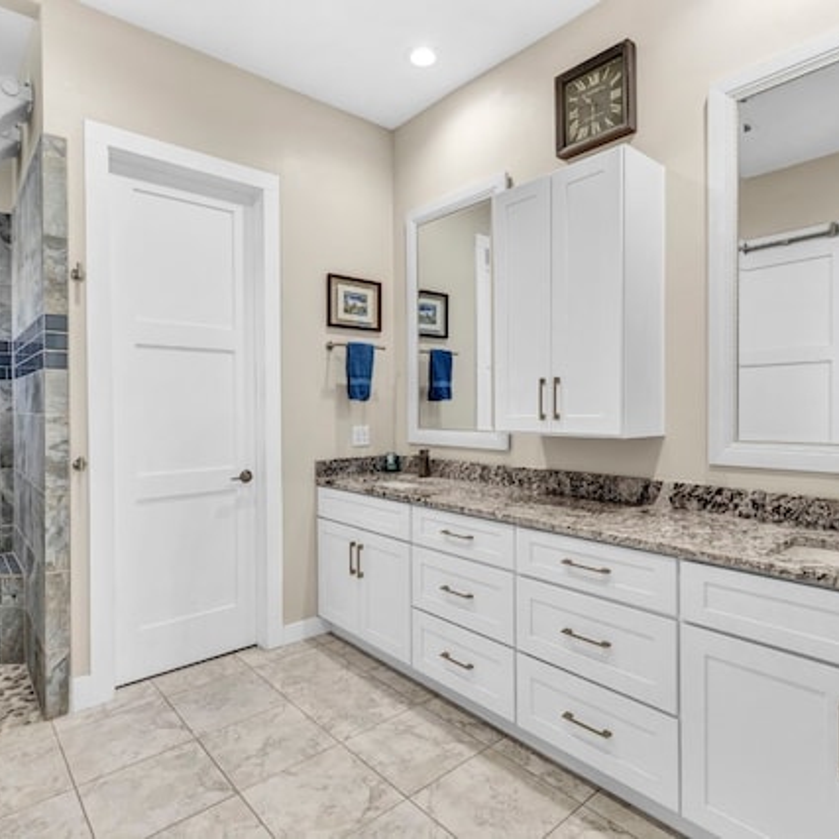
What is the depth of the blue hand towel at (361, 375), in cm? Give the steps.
Edges: (360, 342), (358, 401)
Physical size ~ 32.6 cm
Size in the image = sqrt((360 - 358)**2 + (401 - 342)**2) = 59 px
Focal length ~ 580 px
Distance = focal length * physical size / size in the image = 580 * 32.6 / 59 = 320.5 cm
